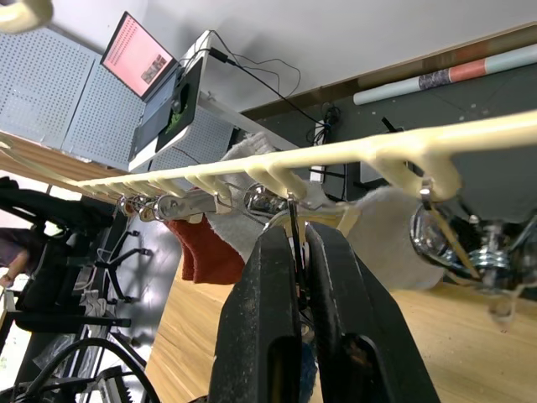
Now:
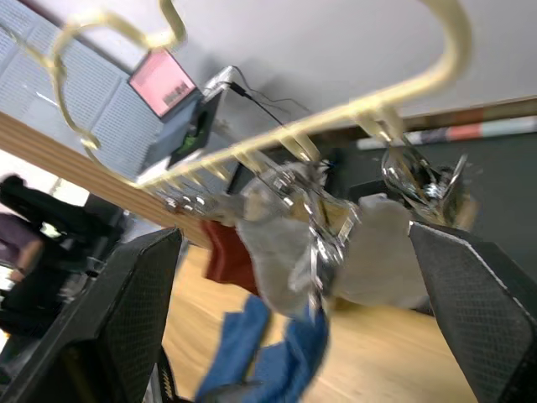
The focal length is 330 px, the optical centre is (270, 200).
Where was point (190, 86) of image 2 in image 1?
[168, 58]
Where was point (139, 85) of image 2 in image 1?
[113, 64]
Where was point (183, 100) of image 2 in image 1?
[162, 75]
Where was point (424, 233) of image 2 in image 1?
on the gripper
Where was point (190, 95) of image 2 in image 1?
[169, 68]
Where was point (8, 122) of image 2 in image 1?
out of view
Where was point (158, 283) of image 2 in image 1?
on the gripper
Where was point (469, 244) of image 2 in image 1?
on the gripper
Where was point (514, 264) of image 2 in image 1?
on the gripper
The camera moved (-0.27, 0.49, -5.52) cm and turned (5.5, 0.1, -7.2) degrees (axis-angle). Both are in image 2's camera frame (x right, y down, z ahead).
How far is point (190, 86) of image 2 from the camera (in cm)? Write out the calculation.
In image 1: (168, 58)
Lens distortion: small
With the camera's turn undone = (168, 58) rotated by (-5.5, -0.1, 7.2) degrees = (187, 83)
Disparity in x = 187 − 190 = -3 px, too small to triangulate
Depth ≈ 140.3 cm
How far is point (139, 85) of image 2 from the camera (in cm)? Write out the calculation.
In image 1: (113, 64)
Lens distortion: small
With the camera's turn undone = (113, 64) rotated by (-5.5, -0.1, 7.2) degrees = (134, 82)
Disparity in x = 134 − 139 = -5 px, too small to triangulate
Depth ≈ 150.9 cm
